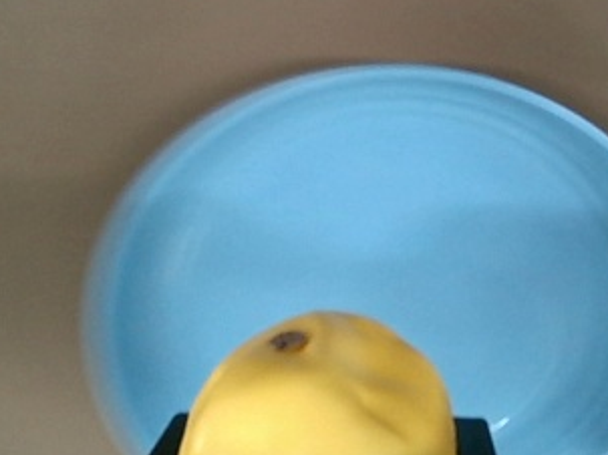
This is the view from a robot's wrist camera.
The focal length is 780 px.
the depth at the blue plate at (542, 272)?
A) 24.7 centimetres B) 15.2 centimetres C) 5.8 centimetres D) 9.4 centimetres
A
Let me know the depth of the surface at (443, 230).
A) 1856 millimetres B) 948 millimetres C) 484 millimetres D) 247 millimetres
D
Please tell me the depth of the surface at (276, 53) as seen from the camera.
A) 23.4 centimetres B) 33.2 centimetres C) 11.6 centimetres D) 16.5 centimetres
A
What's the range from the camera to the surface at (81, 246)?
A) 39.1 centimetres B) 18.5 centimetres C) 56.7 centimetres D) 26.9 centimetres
D
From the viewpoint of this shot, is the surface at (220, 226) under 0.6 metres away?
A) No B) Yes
B
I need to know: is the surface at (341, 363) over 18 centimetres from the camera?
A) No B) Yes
A
